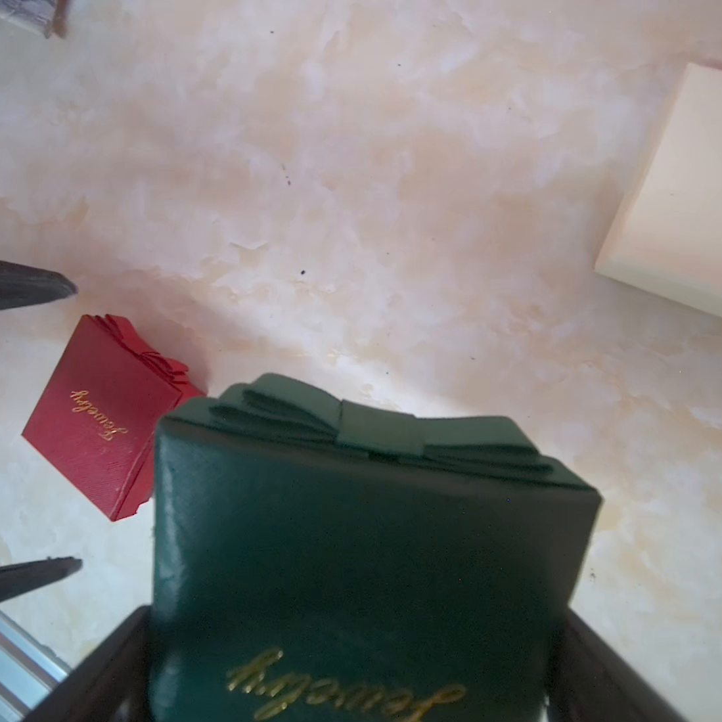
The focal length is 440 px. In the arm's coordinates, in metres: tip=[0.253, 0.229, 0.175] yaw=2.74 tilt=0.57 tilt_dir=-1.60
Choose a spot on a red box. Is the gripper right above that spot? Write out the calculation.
Red box: at (109, 416)
Spot straight below the gripper: (347, 633)
Offset right in the image ≈ -0.174 m
Offset up in the image ≈ 0.041 m
Image right, in the arm's axes = (cos(yaw), sin(yaw)) = (cos(2.74), sin(2.74)) = (-0.920, 0.391)
Image up, in the arm's axes = (-sin(yaw), cos(yaw)) = (-0.391, -0.920)
Move = offset right · image right + offset up · image up = -0.174 · (-0.920, 0.391) + 0.041 · (-0.391, -0.920) = (0.144, -0.106) m
Target = tip + move = (0.253, 0.229) + (0.144, -0.106) = (0.397, 0.123) m
Distance to move = √(0.144² + (-0.106)²) = 0.179 m
Lined up (within 0.02 m)? 0.179 ≥ 0.02, so no
